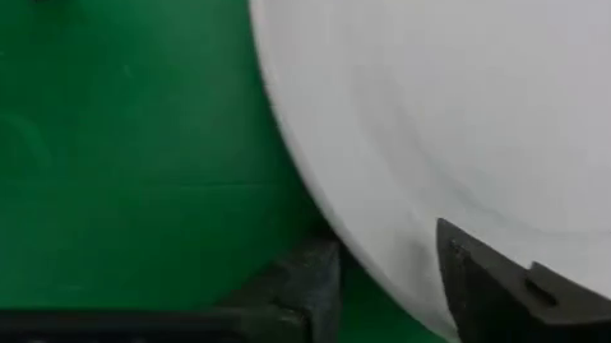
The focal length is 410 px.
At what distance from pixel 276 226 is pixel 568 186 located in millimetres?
86

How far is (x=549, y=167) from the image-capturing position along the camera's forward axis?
11.5cm

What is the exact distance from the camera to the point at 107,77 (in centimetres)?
10.2

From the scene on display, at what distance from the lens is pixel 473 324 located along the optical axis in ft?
0.262

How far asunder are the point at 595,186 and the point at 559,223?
17 mm

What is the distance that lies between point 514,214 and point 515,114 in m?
0.029

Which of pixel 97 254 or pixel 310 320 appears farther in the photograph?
pixel 97 254

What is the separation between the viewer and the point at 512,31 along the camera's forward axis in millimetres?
116

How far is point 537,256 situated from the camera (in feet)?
0.359

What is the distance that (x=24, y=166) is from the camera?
98 millimetres

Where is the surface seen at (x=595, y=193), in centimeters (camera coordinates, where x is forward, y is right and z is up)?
(11.6, 8.7, -0.7)

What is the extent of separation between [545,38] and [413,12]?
0.043 metres

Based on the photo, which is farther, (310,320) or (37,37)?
(37,37)

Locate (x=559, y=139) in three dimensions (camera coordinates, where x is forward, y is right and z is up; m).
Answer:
(0.116, 0.076, 0.009)

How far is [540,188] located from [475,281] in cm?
5.4

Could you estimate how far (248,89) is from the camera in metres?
0.106

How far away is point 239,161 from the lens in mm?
103

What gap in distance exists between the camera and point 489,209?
112mm

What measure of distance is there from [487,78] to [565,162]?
0.035 m

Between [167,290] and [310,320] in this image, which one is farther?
[167,290]

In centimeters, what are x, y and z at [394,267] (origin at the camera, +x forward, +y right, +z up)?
(9.6, 2.1, -2.2)
